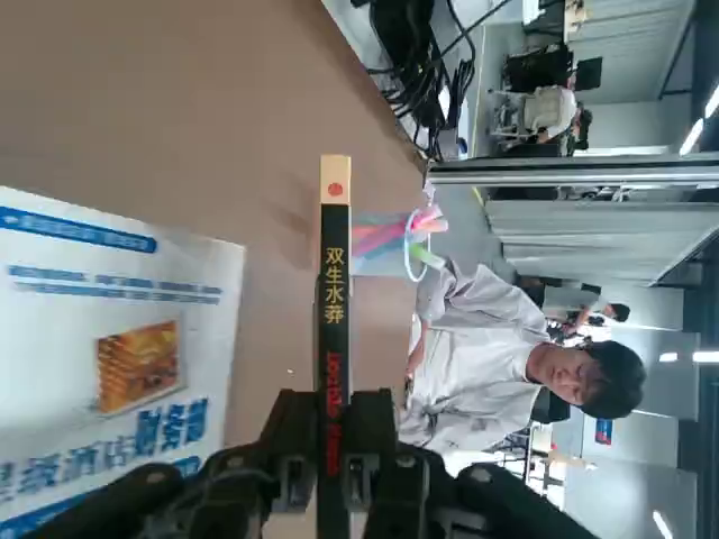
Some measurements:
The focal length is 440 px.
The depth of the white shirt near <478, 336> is one hundred twenty-seven centimetres.
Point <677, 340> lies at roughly five hundred seventy-three centimetres from the camera.
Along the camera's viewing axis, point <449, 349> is one hundred twenty-six centimetres out.
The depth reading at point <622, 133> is five hundred fifty-two centimetres.
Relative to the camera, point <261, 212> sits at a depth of forty-one centimetres.
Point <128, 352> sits twenty-five centimetres from the camera.
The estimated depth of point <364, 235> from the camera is fifty-four centimetres.
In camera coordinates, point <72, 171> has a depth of twenty-six centimetres.
